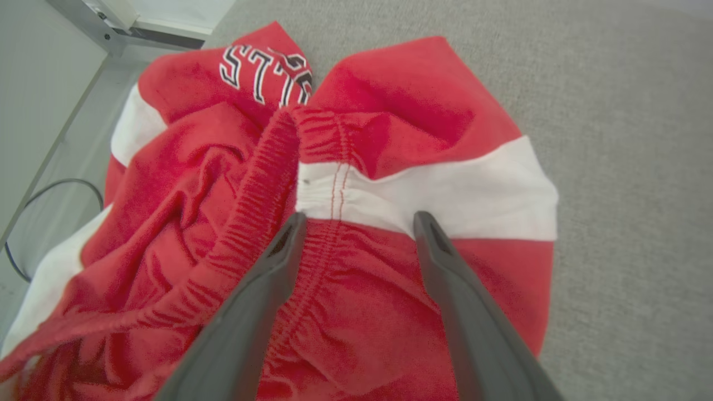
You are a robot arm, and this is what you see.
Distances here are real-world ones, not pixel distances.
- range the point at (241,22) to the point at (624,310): 272 millimeters
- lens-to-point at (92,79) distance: 596 millimeters
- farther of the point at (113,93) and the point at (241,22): The point at (113,93)
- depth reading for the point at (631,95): 135 millimeters
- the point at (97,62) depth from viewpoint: 580 millimeters
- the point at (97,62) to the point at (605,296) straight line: 919 millimeters
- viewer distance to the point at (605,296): 109 millimeters
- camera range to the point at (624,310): 106 millimeters
